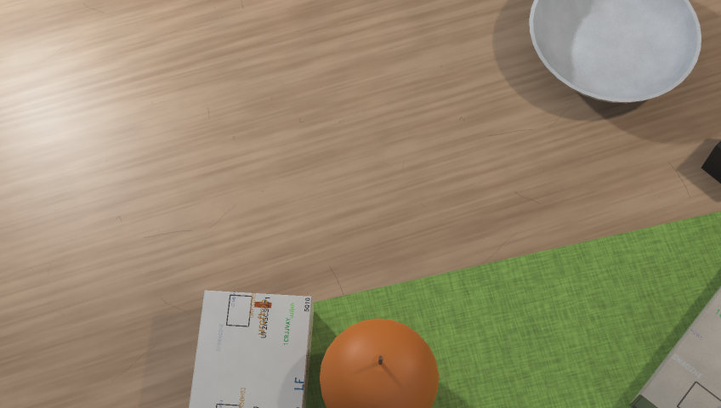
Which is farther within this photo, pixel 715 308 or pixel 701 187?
pixel 701 187

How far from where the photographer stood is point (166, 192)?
0.737 metres

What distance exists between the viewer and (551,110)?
2.523ft

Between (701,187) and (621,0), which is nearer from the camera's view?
(701,187)

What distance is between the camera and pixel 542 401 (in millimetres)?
670

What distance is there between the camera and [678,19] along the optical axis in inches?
30.79

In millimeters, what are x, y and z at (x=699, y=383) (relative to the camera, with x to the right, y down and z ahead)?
(216, 115, 646)

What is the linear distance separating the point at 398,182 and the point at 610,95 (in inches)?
6.87

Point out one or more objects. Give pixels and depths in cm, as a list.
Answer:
- bowl (616,45): 79.0 cm

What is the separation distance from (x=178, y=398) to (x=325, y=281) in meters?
0.127

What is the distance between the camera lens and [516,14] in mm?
807

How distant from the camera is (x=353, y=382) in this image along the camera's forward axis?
608 mm

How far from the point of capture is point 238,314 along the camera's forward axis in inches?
26.16

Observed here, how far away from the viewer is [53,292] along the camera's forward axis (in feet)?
2.308

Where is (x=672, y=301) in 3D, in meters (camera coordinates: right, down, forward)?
(0.216, 0.067, 0.701)

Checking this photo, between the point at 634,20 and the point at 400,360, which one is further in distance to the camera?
the point at 634,20

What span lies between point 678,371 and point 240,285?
11.73 inches

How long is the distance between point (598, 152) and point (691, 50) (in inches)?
4.19
